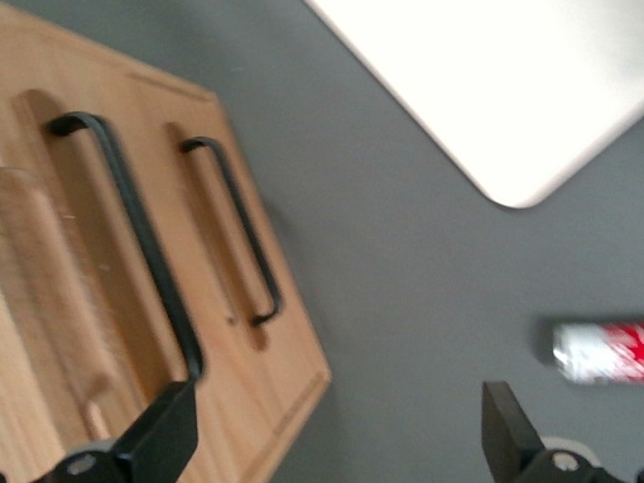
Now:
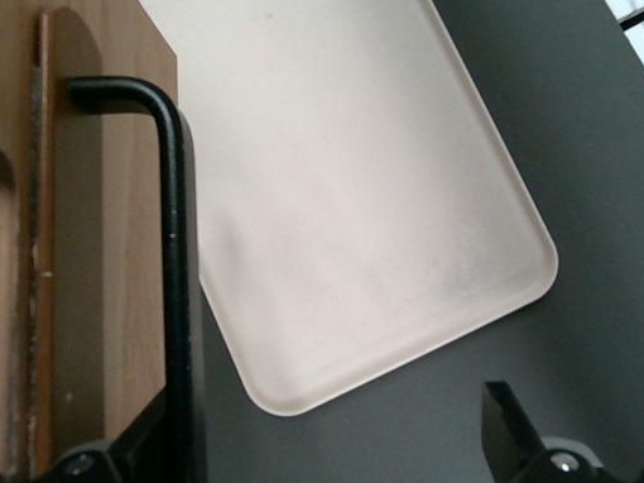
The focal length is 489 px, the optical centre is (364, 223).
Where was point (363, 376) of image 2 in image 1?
[577, 162]
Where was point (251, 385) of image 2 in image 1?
[491, 196]
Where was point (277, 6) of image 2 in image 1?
out of view
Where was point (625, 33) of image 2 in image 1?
out of view
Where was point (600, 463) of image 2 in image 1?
on the gripper
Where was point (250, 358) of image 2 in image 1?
[483, 177]
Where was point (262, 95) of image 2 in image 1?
out of view
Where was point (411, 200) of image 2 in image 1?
[574, 8]
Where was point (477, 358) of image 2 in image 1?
out of view
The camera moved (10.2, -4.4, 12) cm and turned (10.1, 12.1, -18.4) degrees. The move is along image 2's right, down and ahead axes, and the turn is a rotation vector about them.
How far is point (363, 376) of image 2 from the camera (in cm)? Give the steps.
Match in image 1: (577, 162)
Lens distortion: small
Without the rotation = (577, 162) rotated by (-10.1, -12.1, 18.4) degrees = (459, 299)
Parallax in x = 459 - 363 = 96 px
Pixels from centre = 459 - 364 = 95 px
Depth = (focal length * move right - pixels from centre * move ahead) / parallax = (489 * 10.2 - 95 * 12) / 96 = (4987.8 - 1140) / 96 = 3847.8 / 96 = 40.1 cm
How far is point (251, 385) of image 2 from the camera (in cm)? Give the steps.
Match in image 1: (491, 196)
Lens distortion: small
Without the rotation = (491, 196) rotated by (-10.1, -12.1, 18.4) degrees = (376, 305)
Parallax in x = 376 - 251 = 125 px
Pixels from centre = 376 - 364 = 12 px
Depth = (focal length * move right - pixels from centre * move ahead) / parallax = (489 * 10.2 - 12 * 12) / 125 = (4987.8 - 144) / 125 = 4843.8 / 125 = 38.8 cm
